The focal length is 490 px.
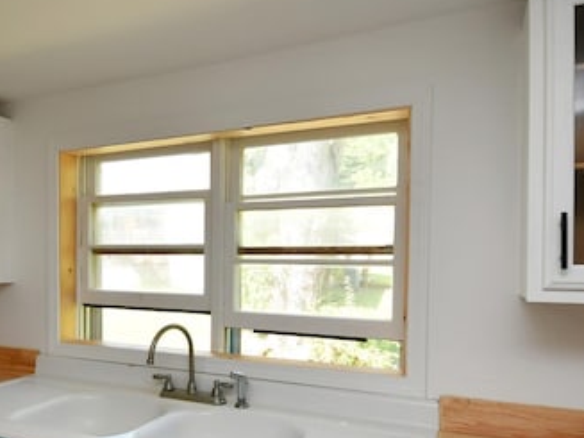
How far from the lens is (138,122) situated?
2079mm

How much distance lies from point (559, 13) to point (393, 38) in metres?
0.52

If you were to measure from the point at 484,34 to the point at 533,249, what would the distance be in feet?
2.40

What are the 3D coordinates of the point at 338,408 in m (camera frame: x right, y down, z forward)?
(0.15, 0.66, 1.70)

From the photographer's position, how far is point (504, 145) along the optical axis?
5.48 ft

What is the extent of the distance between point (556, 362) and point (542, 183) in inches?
22.8

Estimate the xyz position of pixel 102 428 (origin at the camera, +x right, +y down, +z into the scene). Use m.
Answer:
(-0.78, 0.86, 1.85)

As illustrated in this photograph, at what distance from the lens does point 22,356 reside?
7.09ft

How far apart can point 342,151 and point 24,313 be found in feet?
5.52

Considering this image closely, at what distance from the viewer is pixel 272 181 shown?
2048 millimetres

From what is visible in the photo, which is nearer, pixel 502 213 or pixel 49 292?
pixel 502 213

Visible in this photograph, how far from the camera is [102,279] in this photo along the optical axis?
89.8 inches

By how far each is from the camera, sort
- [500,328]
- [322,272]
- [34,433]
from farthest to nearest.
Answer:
[322,272] > [500,328] > [34,433]

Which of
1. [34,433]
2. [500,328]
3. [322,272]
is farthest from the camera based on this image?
[322,272]

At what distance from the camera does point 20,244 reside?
2248mm

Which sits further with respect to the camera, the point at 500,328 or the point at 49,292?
the point at 49,292

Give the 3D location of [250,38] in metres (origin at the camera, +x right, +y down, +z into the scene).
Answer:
(-0.16, -0.63, 1.81)

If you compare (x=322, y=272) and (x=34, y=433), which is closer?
(x=34, y=433)

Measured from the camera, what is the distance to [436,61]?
176 centimetres

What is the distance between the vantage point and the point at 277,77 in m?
1.92

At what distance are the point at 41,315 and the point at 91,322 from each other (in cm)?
24

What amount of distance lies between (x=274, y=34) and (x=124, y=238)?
3.72 ft

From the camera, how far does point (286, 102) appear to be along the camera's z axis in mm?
1879
